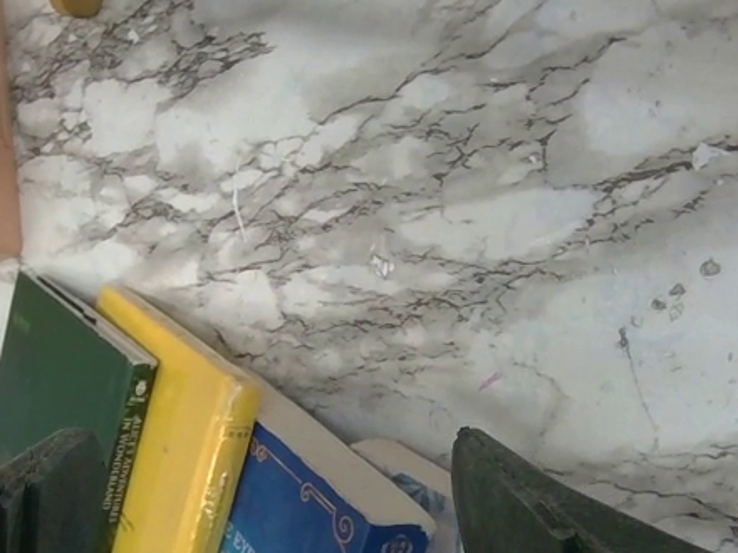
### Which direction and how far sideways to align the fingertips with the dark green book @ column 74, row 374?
10.2 cm to the left

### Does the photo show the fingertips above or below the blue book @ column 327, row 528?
above

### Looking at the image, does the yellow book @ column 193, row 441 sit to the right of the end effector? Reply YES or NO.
NO

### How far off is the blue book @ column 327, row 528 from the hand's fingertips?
9.2 cm

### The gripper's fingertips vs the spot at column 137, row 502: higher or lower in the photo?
higher

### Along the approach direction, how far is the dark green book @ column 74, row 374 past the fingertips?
13.5 cm

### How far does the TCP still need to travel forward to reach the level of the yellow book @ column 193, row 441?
7.5 cm

